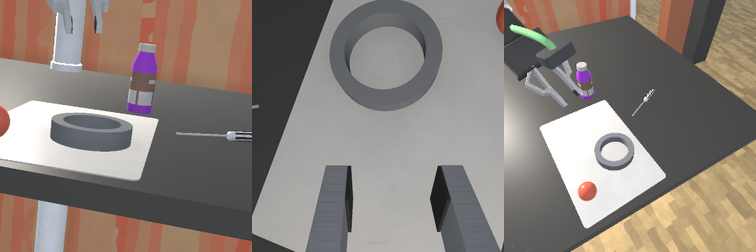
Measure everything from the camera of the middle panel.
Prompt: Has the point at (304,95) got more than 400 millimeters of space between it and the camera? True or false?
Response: false

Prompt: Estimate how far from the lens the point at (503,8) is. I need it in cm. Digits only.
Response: 23.0

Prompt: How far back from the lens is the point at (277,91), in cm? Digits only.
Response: 27.2

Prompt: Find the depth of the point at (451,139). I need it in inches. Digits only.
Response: 9.6

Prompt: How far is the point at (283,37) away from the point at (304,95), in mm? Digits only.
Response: 73

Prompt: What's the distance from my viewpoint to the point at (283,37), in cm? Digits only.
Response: 28.2

